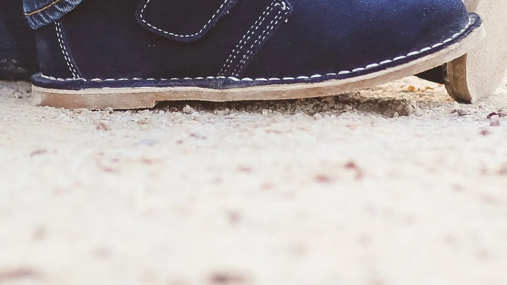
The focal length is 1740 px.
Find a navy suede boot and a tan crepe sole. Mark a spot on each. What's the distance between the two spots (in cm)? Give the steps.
Navy suede boot: pixel (233, 19), depth ≈ 76.3 cm
Tan crepe sole: pixel (243, 93), depth ≈ 77.2 cm
Gap in the image plane ≈ 3.4 cm
Depth gap = 77.2 − 76.3 = 0.9 cm
Distance = √(gap in the image plane² + depth gap²) = √(3.4² + 0.9²) = 3.5 cm
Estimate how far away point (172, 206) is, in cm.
67.1
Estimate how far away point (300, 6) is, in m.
0.760
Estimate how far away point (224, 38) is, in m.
0.766
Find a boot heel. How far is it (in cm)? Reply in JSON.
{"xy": [496, 33], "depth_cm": 80.1}
